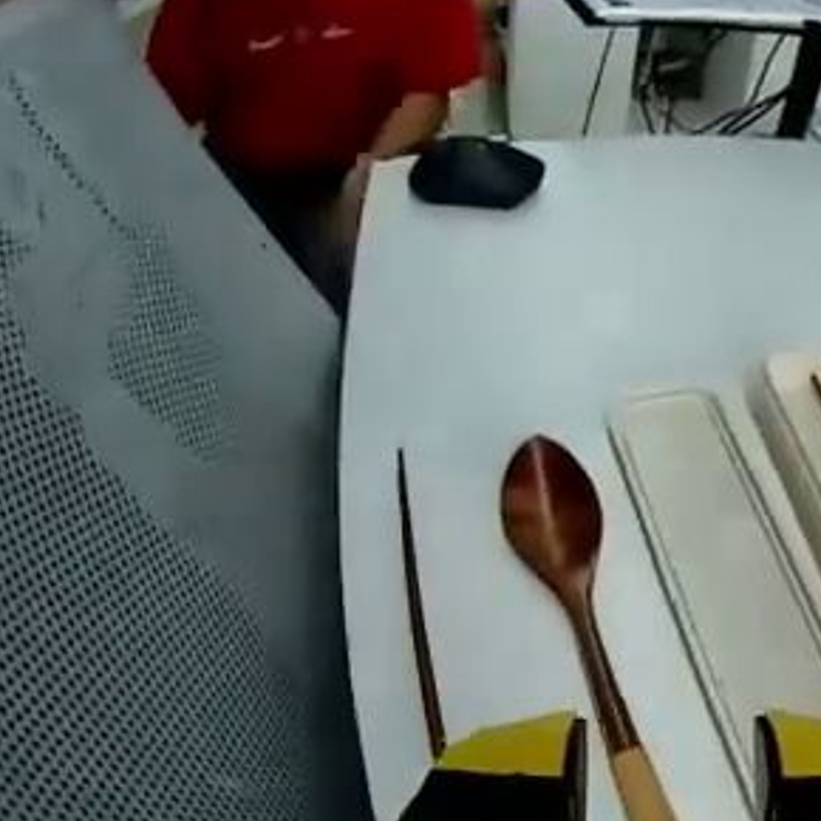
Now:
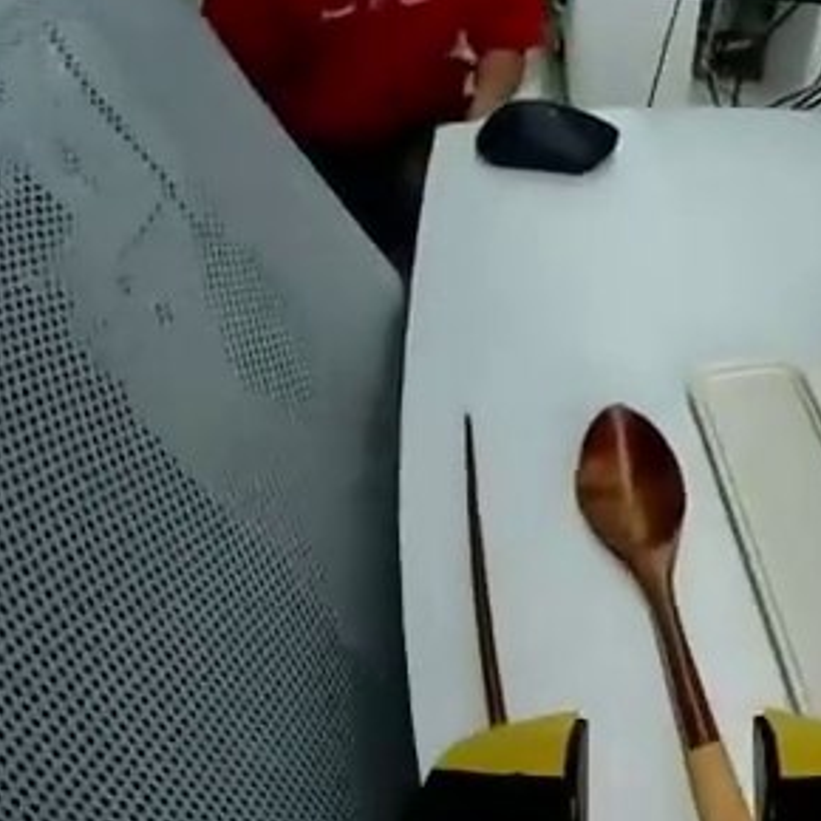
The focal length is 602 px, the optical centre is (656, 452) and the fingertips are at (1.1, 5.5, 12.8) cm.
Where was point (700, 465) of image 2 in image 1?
[617, 490]
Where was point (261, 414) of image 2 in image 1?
[203, 445]
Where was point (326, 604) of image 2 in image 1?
[267, 628]
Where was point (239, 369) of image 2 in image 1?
[181, 403]
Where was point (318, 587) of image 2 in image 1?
[259, 612]
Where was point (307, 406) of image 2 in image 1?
[246, 438]
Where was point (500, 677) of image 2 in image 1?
[436, 694]
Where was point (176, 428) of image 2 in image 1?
[123, 456]
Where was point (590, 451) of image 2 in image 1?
[512, 481]
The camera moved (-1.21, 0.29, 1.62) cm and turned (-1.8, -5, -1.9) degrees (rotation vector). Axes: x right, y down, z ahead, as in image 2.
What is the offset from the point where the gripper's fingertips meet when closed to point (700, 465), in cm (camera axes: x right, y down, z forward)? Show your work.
In image 1: (617, 490)
Lens distortion: small
Without the rotation = (617, 490) rotated by (1.8, 5, 1.9) degrees = (669, 471)
Shift in x = 669 - 700 = -31 px
Pixels from centre = 669 - 656 = 13 px
Depth = (focal length * move right - pixels from centre * move ahead) / shift = (602 * (-1.21) - 13 * 1.62) / (-31) = (-728.42 - 21.06) / (-31) = -749.48 / (-31) = 24.2 cm
Right of the camera = (x - centre x) * depth / focal length = (700 - 656) * 24.2 / 602 = 1.8 cm
Down from the camera = (y - centre y) * depth / focal length = (465 - 452) * 24.2 / 602 = 0.5 cm
Offset = (right, down, depth) - fingertips = (1.8, 0.5, 24.2) - (1.1, 5.5, 12.8) = (0.7, -5.0, 11.4) cm
Between the fingers? no
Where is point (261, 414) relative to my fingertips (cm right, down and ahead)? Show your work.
In image 1: (203, 445)
Lens distortion: too large to triangulate
Depth by eye ~ 17.7 cm
Right of the camera ~ -13.8 cm
Down from the camera ~ -1.3 cm
Offset = (right, down, depth) - fingertips = (-13.8, -1.3, 17.7) - (1.1, 5.5, 12.8) = (-14.9, -6.8, 4.9) cm
Between the fingers? no
